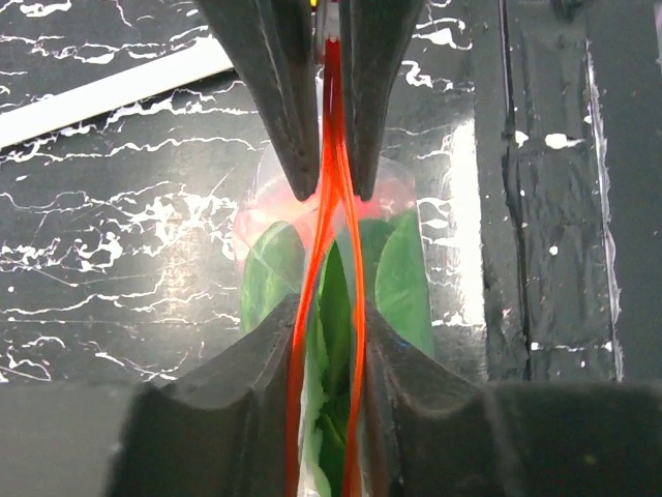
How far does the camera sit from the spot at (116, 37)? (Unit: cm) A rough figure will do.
42 cm

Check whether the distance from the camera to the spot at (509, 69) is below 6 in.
No

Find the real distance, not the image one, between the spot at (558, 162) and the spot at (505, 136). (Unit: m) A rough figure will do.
0.05 m

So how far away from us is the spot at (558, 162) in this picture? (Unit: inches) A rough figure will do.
14 in

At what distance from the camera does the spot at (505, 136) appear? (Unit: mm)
372 mm

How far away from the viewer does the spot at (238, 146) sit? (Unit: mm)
393 mm

